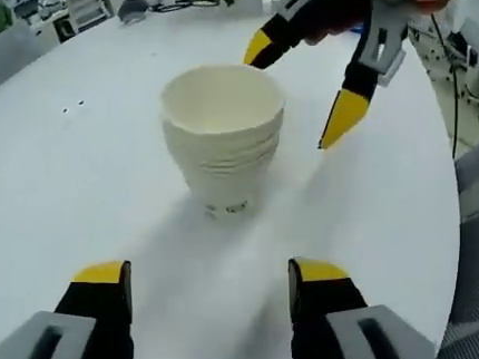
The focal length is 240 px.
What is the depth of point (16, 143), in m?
0.325
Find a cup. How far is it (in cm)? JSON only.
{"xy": [223, 110], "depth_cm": 16.9}
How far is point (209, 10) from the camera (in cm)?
72.8
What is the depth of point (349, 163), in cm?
23.6
